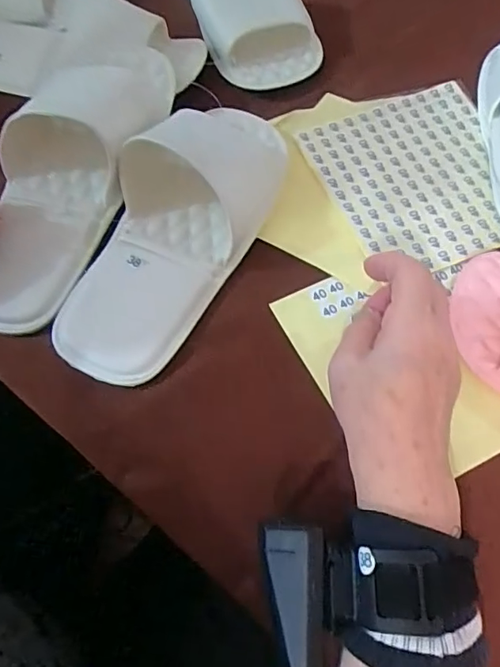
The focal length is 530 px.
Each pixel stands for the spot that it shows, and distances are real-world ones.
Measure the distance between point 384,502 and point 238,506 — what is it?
8.9 cm

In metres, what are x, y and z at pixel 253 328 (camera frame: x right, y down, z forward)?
(0.003, -0.004, 0.371)

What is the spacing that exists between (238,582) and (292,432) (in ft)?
0.305

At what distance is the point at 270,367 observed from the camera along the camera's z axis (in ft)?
1.165

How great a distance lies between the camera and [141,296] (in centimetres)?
37.8

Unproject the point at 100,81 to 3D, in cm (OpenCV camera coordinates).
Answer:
(-12.6, -21.2, 44.5)

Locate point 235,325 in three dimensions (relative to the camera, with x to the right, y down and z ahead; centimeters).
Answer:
(-1.0, -0.5, 37.2)

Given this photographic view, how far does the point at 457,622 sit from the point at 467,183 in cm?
31.9

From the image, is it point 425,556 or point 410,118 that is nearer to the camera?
point 425,556

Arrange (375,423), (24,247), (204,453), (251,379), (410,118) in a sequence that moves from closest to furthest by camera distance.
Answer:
1. (375,423)
2. (204,453)
3. (251,379)
4. (24,247)
5. (410,118)

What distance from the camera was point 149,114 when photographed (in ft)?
1.420

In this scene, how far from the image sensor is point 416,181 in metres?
0.422

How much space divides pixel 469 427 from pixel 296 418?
106 millimetres

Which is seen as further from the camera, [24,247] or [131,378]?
[24,247]

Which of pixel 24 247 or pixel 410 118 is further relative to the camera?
pixel 410 118

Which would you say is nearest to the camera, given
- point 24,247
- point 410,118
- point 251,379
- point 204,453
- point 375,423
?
point 375,423

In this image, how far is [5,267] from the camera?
1.258 ft

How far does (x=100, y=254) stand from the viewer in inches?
15.31

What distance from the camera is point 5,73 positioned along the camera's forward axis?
49.5 cm

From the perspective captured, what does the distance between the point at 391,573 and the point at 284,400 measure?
12.5 centimetres

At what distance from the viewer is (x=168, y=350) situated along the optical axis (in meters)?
0.359

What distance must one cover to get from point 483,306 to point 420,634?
21.2cm

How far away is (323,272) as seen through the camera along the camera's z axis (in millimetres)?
386
